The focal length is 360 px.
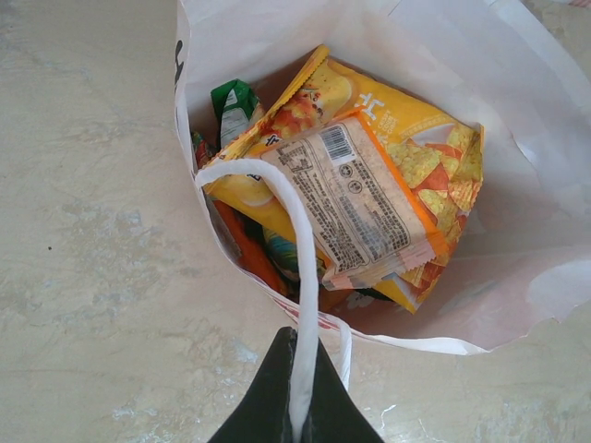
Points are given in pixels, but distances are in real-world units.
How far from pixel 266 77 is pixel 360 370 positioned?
0.318 metres

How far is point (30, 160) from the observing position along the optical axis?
0.347 meters

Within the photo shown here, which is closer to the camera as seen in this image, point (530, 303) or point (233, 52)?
point (530, 303)

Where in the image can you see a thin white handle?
[302,250]

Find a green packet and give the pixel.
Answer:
(235, 102)

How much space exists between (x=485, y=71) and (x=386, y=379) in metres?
0.331

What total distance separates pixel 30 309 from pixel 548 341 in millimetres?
593

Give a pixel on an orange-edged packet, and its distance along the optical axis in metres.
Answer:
(355,197), 0.199 metres

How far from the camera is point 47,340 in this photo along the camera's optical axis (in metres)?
0.328

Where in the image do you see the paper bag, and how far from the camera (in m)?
[278, 38], 0.208 m

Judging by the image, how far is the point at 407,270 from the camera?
0.633 feet

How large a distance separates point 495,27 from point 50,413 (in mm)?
444

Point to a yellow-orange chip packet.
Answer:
[434,157]

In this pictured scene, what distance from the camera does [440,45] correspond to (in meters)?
0.205

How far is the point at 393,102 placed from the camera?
0.230 metres

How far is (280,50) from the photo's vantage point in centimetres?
22.4

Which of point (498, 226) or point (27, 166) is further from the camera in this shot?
point (27, 166)

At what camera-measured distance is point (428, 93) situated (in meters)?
0.238

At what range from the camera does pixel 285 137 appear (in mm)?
213

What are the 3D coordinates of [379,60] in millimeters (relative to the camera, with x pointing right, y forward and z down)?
(59, 239, -106)

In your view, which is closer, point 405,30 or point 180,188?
point 405,30

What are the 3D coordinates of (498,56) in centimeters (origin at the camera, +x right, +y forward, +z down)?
(11.2, 19.2, -8.8)
